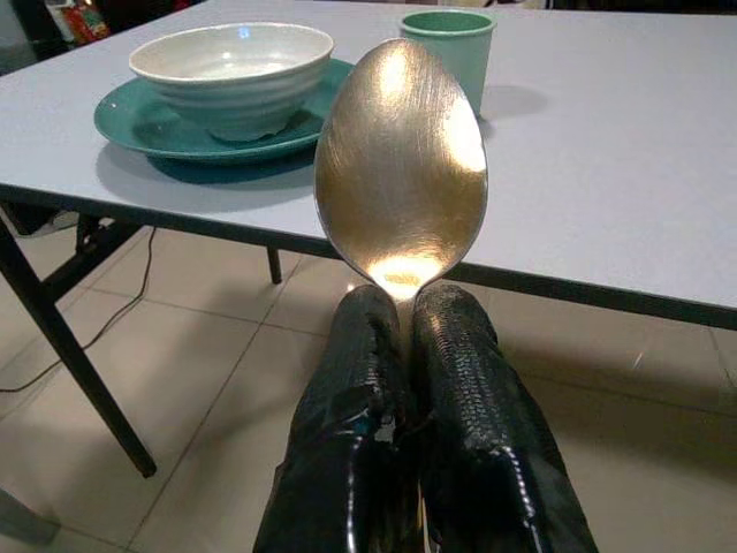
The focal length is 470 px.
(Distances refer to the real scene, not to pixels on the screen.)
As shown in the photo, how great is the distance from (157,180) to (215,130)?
5.6 cm

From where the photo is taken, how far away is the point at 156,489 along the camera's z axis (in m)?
0.850

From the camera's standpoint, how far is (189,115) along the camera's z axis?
0.329 meters

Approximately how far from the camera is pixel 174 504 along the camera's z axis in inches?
32.73

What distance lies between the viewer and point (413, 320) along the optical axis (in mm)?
98

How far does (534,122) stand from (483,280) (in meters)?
0.208

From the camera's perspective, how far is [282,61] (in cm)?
39.7

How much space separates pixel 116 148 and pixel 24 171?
0.066m

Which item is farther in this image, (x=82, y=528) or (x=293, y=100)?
(x=82, y=528)

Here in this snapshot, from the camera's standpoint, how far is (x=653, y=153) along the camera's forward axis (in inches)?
13.94

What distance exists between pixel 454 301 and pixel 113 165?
0.350m

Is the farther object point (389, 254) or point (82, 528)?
point (82, 528)

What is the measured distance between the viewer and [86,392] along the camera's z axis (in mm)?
733

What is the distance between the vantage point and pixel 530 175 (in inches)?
13.14

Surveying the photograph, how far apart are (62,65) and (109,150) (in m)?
0.311

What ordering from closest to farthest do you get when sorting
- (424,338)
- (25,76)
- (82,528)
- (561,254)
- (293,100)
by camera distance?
1. (424,338)
2. (561,254)
3. (293,100)
4. (25,76)
5. (82,528)

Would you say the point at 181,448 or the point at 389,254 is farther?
the point at 181,448

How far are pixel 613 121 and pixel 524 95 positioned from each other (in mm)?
90

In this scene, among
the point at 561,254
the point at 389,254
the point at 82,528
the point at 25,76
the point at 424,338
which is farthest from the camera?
the point at 82,528

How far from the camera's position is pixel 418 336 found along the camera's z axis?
8.7 cm

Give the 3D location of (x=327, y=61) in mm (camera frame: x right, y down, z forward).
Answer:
(-29, -155, 350)

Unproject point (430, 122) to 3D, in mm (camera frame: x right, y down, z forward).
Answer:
(15, -36, 114)

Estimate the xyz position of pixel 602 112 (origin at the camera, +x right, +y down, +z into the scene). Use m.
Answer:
(0.211, -0.141, 0.419)
